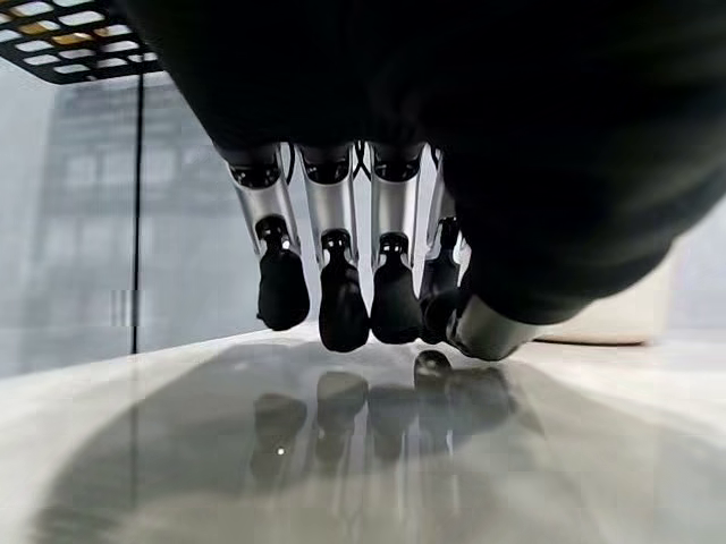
Distance of the spot at pixel (394, 425) from the lens? Round it.
About 0.08 m.

Could you estimate how far the spot at pixel (541, 434) is from the camera? Round it.
About 0.08 m.

Would you say the spot at pixel (568, 477) sits under 0.1 m away from the camera? Reply YES or NO.
YES.

